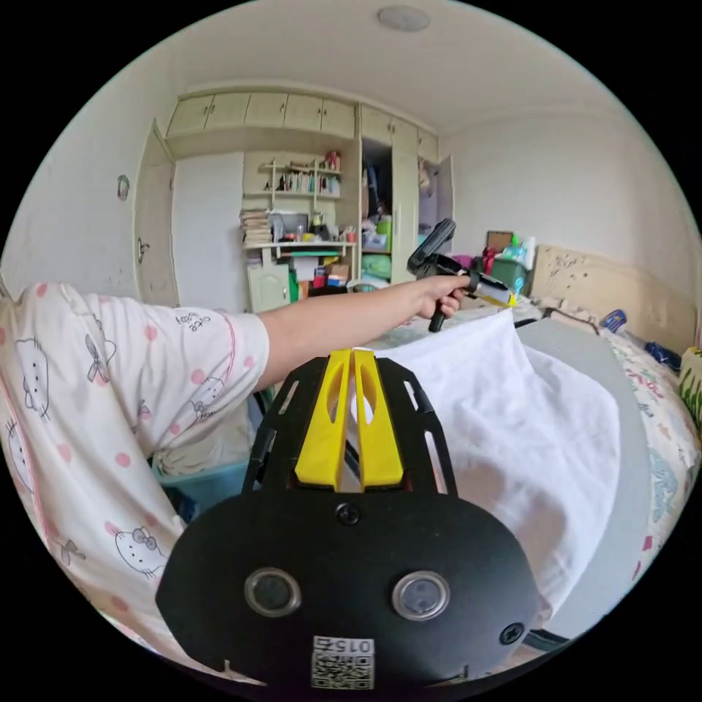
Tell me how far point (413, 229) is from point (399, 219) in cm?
30.1

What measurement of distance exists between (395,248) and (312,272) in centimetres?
131.7

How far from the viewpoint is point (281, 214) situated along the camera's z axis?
248.8 centimetres

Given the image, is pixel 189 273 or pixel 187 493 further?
pixel 189 273

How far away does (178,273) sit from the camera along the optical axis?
7.535 feet

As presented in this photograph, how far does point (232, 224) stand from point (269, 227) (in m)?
0.875

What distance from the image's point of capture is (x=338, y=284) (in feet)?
9.209

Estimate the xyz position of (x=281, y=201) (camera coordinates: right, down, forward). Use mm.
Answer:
(-1081, -2348, 2511)

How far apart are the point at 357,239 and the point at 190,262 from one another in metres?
2.509

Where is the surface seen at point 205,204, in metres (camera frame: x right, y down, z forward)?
(-2.152, -2.221, 2.062)

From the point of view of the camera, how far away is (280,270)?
2368mm

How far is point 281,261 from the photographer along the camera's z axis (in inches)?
100.30

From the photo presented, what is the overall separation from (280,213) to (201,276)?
1.510 meters

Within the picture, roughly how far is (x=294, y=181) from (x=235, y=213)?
994mm

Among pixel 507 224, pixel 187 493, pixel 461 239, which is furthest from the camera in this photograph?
pixel 461 239

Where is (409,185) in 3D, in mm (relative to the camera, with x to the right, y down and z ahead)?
(893, -2700, 2532)

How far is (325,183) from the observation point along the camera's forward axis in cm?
256.8

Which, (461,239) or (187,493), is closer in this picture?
(187,493)

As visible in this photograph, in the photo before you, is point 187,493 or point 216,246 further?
point 216,246

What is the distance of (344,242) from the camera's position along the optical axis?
8.599ft

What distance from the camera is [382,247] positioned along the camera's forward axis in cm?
284.5

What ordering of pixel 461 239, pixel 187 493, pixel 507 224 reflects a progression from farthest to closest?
pixel 461 239
pixel 507 224
pixel 187 493

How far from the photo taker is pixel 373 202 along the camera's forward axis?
2.578 meters
